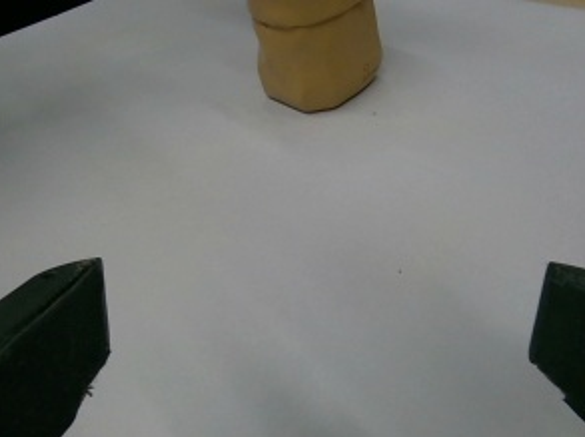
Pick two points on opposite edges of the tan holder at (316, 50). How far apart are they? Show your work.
Actual size ≈ 8.1 cm
Opposite edges: (258, 56), (380, 56)
Size in pixels = 380 - 258 = 122 px
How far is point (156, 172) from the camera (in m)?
0.275
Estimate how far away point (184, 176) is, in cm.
26.8
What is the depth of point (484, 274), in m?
0.187
